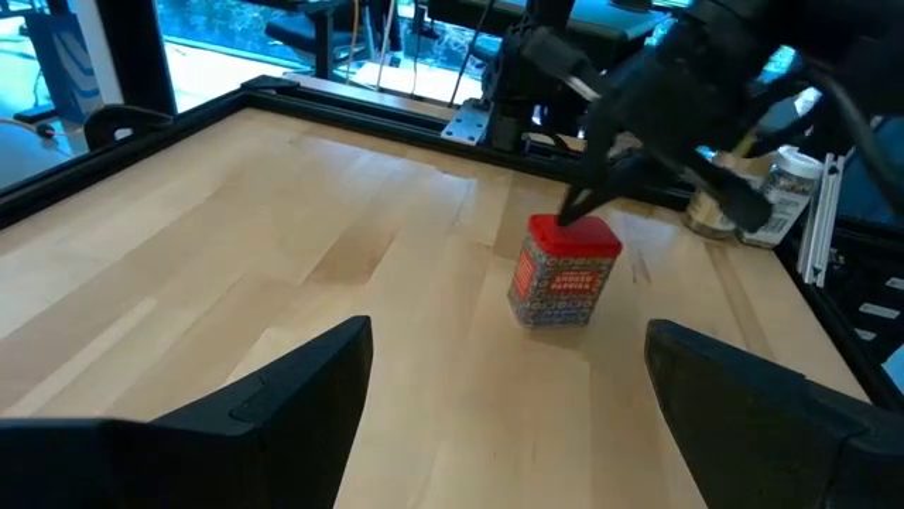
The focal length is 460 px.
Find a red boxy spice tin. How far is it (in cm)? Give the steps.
Pixel: (565, 272)
Opposite edges: (518, 259), (604, 283)
Apparent size = √((604 - 518)² + (283 - 259)²) = 89 px
True size ≈ 6.8 cm
Depth = focal length · true size / apparent size = 460 · 6.8 / 89 = 35.1 cm
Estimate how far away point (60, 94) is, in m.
2.297
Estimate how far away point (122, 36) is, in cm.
109.4
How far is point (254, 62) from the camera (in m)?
3.226
